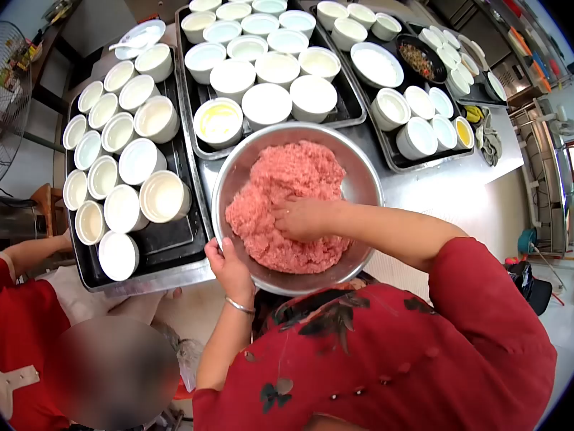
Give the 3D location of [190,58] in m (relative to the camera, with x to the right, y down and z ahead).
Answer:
(-0.216, -0.362, 0.377)

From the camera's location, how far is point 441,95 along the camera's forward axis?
0.464m

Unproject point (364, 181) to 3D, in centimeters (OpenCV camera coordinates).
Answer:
(15.9, -7.0, 43.1)

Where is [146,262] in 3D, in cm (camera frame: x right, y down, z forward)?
(-31.6, 10.7, 42.1)

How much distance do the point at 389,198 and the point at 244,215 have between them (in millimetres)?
356

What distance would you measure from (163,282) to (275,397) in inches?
14.82

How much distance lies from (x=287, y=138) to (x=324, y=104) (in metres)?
0.106

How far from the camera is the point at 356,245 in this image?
0.439 meters

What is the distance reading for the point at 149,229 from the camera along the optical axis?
1.395 feet

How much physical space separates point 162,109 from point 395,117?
0.522 m

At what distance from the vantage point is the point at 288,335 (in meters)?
0.235

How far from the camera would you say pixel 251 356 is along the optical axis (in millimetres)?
220

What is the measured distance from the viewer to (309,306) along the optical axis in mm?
321

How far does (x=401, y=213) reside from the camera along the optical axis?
26.7 cm

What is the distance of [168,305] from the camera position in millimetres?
1255

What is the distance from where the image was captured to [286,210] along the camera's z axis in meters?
0.393

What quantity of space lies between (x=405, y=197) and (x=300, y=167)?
306mm
